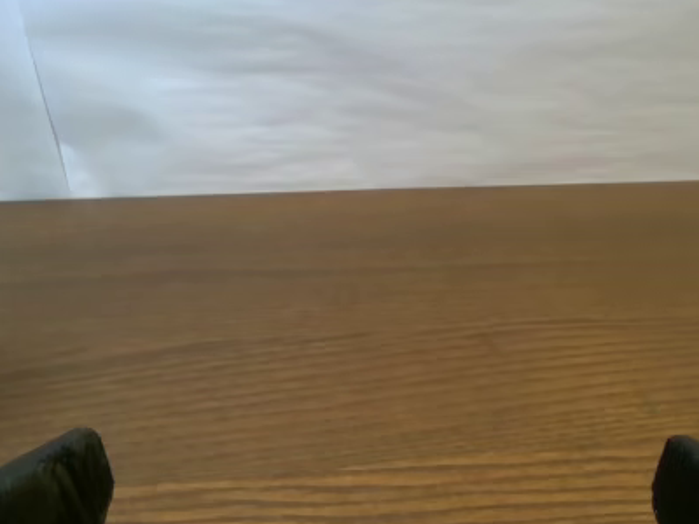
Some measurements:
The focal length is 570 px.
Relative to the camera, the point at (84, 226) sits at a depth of 573 millimeters.
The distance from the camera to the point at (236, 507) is 293 millimeters.
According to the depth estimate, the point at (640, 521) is 281 millimeters from the camera.
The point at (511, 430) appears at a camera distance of 336 millimeters.
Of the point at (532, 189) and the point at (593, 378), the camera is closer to the point at (593, 378).
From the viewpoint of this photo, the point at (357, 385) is 373 millimeters away.
